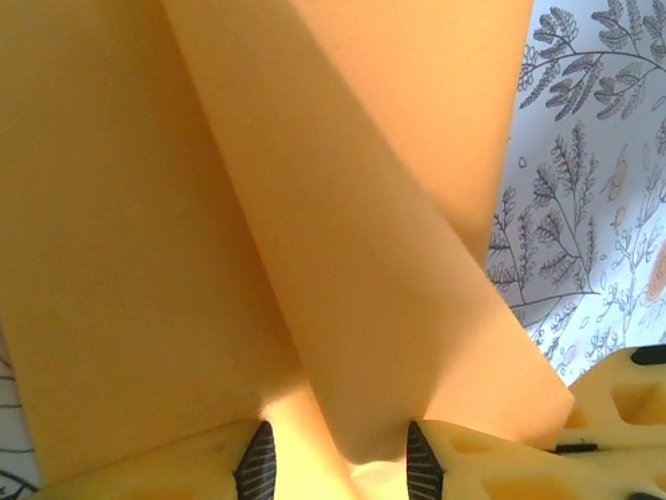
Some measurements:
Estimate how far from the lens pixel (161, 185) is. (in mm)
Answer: 66
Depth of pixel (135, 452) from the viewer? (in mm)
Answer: 76
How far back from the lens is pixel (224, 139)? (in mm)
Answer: 69
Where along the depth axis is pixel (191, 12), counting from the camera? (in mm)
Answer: 61
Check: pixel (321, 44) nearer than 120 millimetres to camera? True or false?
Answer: True.
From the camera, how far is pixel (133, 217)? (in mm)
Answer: 65
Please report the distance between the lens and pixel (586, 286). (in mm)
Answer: 186
